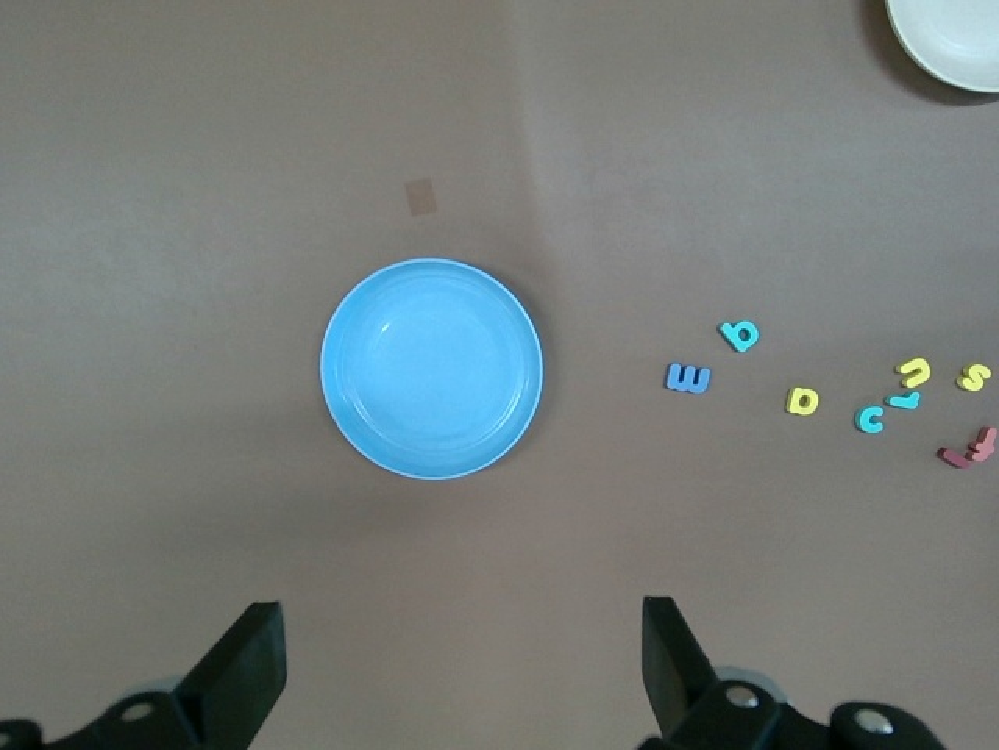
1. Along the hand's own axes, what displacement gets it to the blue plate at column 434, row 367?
left by 5.4 cm; up by 4.0 cm; forward by 39.7 cm
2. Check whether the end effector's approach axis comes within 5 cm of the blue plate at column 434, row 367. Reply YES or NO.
NO
